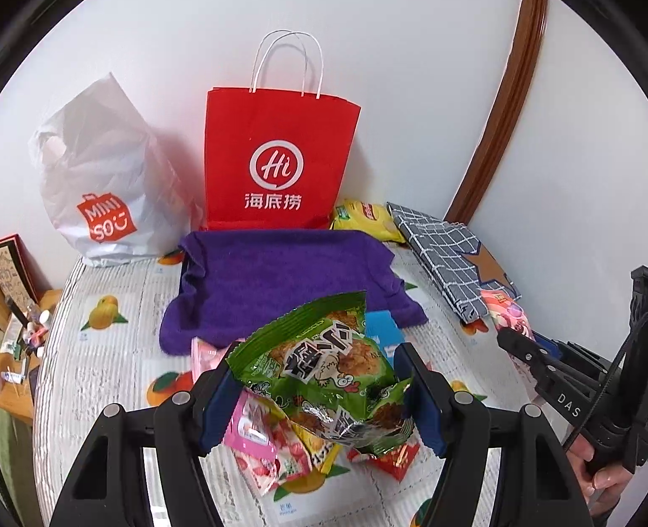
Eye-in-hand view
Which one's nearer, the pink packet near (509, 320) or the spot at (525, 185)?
pink packet near (509, 320)
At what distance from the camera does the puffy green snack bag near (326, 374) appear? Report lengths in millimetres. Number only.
82
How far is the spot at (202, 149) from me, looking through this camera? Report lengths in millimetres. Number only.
411
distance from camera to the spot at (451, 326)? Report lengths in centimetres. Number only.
41.0
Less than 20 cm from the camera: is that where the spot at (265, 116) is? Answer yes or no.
No.
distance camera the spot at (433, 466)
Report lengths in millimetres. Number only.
217
